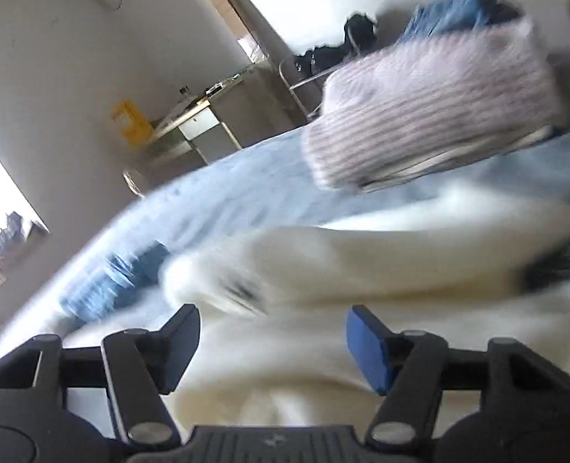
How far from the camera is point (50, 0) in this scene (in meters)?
2.034

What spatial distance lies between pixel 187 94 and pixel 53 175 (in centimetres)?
93.1

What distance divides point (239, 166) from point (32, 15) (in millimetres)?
2071

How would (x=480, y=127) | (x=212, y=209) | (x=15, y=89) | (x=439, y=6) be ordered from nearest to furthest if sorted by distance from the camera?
(x=480, y=127), (x=439, y=6), (x=212, y=209), (x=15, y=89)

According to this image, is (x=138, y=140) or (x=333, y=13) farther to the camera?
(x=138, y=140)

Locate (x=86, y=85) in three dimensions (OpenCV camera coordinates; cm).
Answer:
(-120.4, -88.3, 218.6)

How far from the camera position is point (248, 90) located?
1.967 meters

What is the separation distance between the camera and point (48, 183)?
6.579 ft

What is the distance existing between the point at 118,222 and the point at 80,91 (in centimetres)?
120.8

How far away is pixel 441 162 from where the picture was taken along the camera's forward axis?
445 millimetres

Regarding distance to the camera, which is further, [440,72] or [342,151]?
[342,151]

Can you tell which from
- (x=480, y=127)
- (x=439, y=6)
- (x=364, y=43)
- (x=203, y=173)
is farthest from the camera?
(x=364, y=43)

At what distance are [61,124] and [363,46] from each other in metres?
1.708

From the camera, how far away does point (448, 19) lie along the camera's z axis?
1.851ft

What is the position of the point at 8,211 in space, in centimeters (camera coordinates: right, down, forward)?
(-183.2, -11.8, 228.6)

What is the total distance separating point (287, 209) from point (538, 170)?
385 mm

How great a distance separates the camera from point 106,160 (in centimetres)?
223.6

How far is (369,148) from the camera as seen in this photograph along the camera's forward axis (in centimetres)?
47.9

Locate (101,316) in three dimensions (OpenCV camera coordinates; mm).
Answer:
(-357, 168, 735)

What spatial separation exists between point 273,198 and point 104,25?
2.344 m

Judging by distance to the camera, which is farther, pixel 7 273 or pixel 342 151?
pixel 7 273

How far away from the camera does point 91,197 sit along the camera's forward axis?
2.168m

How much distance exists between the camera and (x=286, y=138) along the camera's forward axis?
40.83 inches
